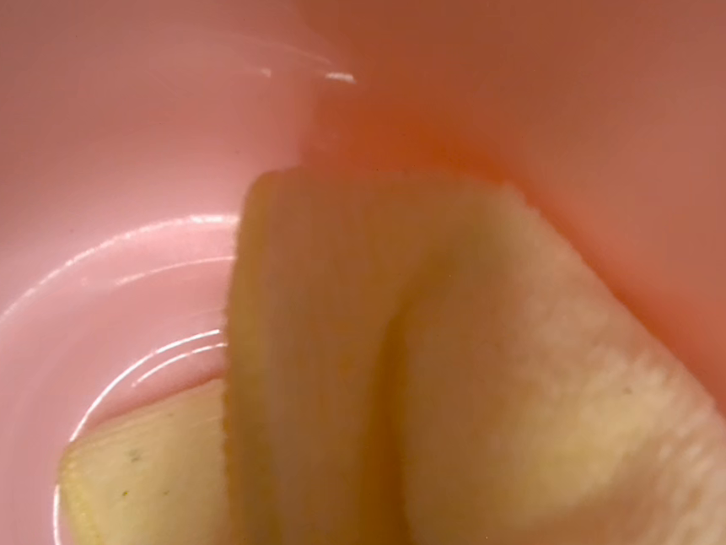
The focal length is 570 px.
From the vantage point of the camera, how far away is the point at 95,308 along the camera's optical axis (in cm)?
14.3

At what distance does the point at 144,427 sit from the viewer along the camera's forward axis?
0.455 feet

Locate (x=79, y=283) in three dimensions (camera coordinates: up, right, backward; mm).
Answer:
(-3, -58, -142)

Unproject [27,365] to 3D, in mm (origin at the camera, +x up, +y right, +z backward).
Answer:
(-19, -69, -143)

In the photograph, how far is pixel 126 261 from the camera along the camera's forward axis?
142 mm

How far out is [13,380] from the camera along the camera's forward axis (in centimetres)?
14.3

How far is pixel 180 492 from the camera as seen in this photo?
133 millimetres

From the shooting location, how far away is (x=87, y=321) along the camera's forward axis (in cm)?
14.3

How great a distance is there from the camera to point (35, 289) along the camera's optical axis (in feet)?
0.460

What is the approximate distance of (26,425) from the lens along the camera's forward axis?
0.145 meters

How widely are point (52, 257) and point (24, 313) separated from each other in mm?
13

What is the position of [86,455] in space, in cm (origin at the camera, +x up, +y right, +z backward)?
(-3.8, -5.7, -14.0)

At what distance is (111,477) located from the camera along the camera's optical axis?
0.137 m
